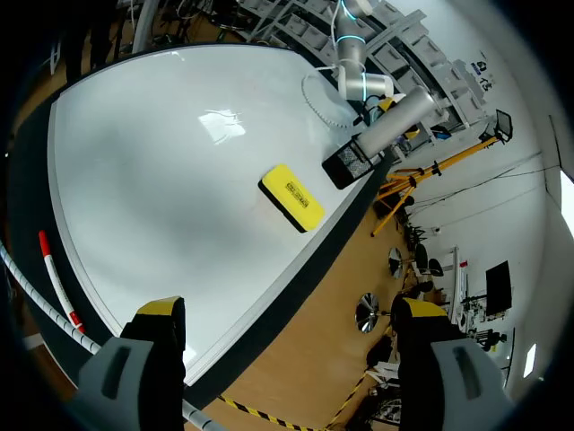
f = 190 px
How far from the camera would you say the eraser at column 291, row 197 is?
28.1 centimeters.
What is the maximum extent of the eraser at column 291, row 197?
11.3 centimeters.
